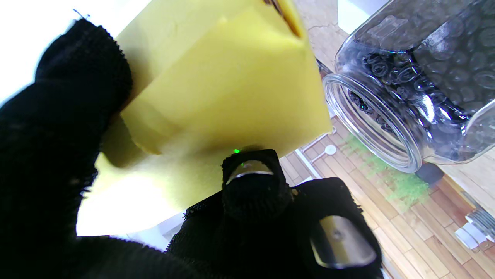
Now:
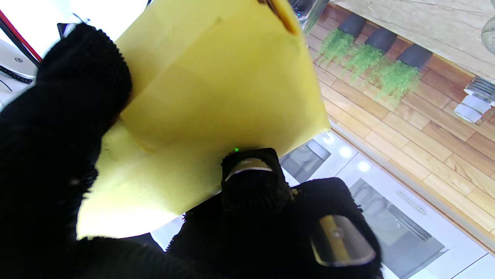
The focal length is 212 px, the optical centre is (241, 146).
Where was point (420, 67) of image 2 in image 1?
[431, 184]
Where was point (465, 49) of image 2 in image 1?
[485, 189]
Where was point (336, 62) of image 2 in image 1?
[358, 154]
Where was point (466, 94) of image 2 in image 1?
[466, 221]
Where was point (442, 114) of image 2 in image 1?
[444, 232]
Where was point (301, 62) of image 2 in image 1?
moved
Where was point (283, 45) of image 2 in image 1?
moved
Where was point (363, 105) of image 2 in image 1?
[375, 200]
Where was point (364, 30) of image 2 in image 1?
hidden
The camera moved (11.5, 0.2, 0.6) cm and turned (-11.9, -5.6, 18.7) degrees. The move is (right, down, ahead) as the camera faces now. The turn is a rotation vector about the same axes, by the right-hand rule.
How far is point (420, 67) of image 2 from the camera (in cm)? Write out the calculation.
Match in image 1: (431, 184)
Lens distortion: small
Without the rotation = (431, 184) rotated by (11.9, 5.6, -18.7) degrees = (470, 68)
Parallax in x = 470 − 420 = 50 px
Pixels from centre = 470 − 241 = 229 px
Depth = (focal length × move right − pixels from centre × move ahead) ÷ parallax = (212 × 11.5 − 229 × 0.6) ÷ 50 = (2438 − 137.4) ÷ 50 = 2300.6 ÷ 50 = 46.0 cm
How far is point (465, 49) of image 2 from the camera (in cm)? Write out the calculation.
Match in image 1: (485, 189)
Lens distortion: too large to triangulate
Depth by eye ≈ 28.9 cm
